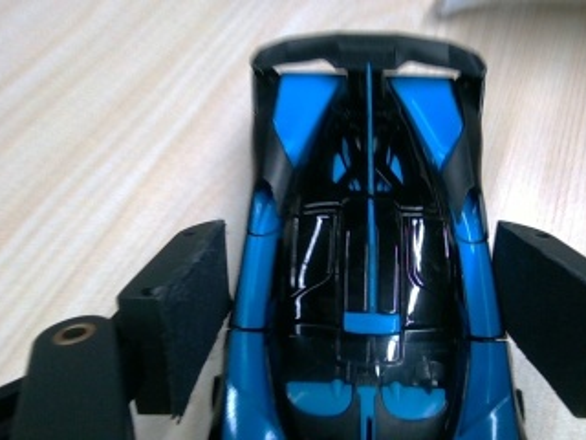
Which is the more distant of pixel (240, 202) and the car at pixel (367, 266)?

Pixel (240, 202)

Work out how much farther pixel (6, 297) lies from the camera than pixel (542, 307) does.

About 5.3 cm

What depth would a depth sensor at the camera report for pixel (277, 228)?

About 8.7 cm

